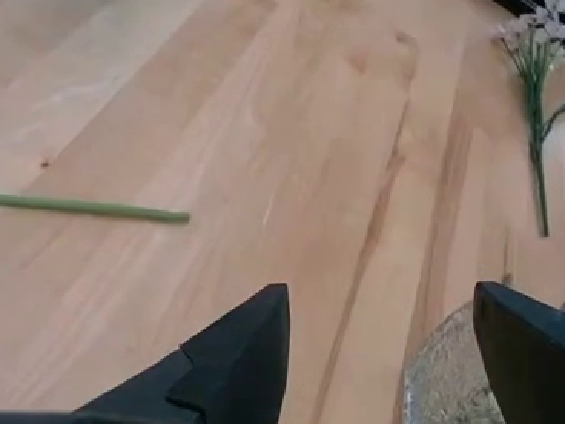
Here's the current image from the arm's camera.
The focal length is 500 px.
The depth of the surface at [200, 53] is 14.8 in.
The camera depth at the surface at [548, 228] is 17.0 in.
Depth-wise, the surface at [459, 68] exceeds the surface at [515, 418] by 17.0 in.
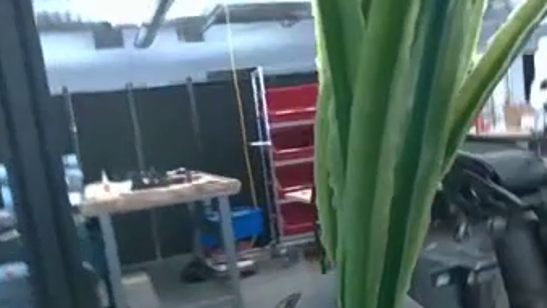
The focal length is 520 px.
The depth of the surface at [288, 60] is 163.9 in.
The camera depth at the surface at [52, 28] is 156.2 in.
Depth-wise, the surface at [278, 179] exceeds the surface at [501, 207] by 136.1 in.
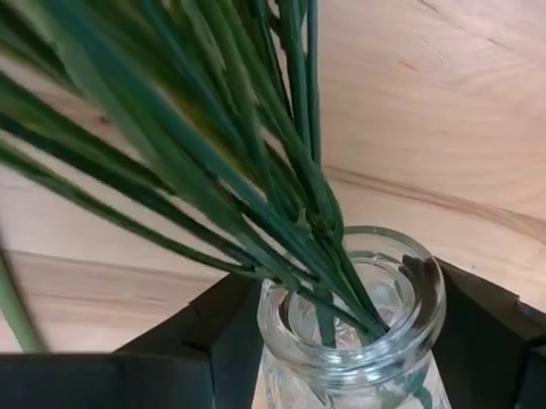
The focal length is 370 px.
The depth of the surface at [123, 240] is 4.5 in.
The camera depth at the surface at [295, 147] is 4.0 in.
